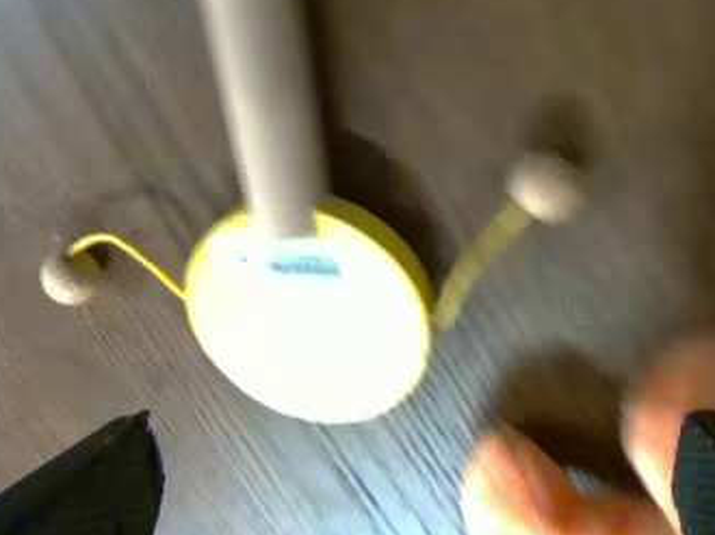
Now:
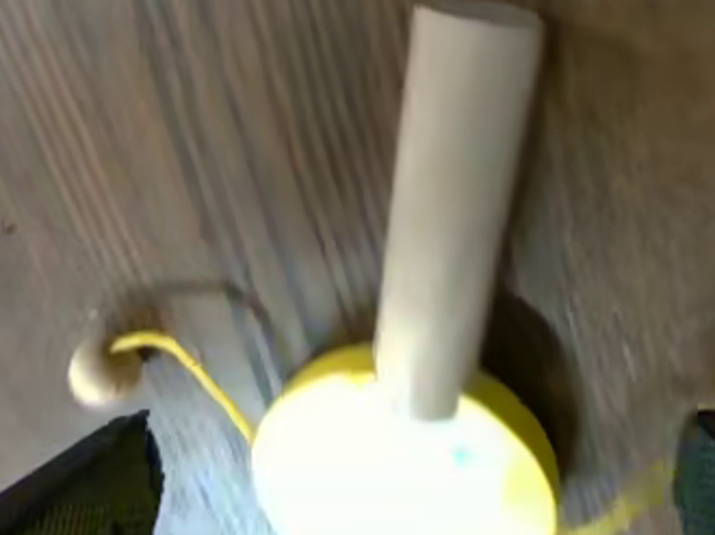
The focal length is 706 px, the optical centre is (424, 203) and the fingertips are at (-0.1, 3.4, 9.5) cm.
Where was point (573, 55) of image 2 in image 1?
out of view
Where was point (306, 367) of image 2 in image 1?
[209, 228]
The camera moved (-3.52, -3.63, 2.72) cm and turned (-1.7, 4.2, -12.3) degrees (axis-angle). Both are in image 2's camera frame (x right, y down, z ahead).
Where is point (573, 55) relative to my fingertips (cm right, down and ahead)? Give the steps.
Match in image 1: out of view, so can't triangulate
Depth ~ 9.8 cm
Right of the camera = (x - centre x) * depth / focal length = (573 - 424) * 9.8 / 706 = 2.1 cm
Down from the camera = (y - centre y) * depth / focal length = (55 - 203) * 9.8 / 706 = -2.1 cm
Offset = (right, down, depth) - fingertips = (2.1, -2.1, 9.8) - (-0.1, 3.4, 9.5) = (2.2, -5.5, 0.3) cm
Between the fingers? no
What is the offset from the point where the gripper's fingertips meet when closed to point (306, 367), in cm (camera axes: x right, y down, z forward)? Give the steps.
Match in image 1: (209, 228)
Lens distortion: small
With the camera's turn undone = (209, 228) rotated by (1.7, -4.2, 12.3) degrees = (153, 154)
Disparity in y = 154 - 367 = -213 px
Pixels from centre = 154 - 203 = -49 px
Depth = (focal length * move down - pixels from centre * move ahead) / disparity = (706 * (-3.63) - (-49) * 2.72) / (-213) = (-2562.78 - (-133.28)) / (-213) = -2429.5 / (-213) = 11.4 cm
Right of the camera = (x - centre x) * depth / focal length = (306 - 424) * 11.4 / 706 = -1.9 cm
Down from the camera = (y - centre y) * depth / focal length = (367 - 203) * 11.4 / 706 = 2.6 cm
Offset = (right, down, depth) - fingertips = (-1.9, 2.6, 11.4) - (-0.1, 3.4, 9.5) = (-1.8, -0.8, 1.9) cm
Between the fingers? no
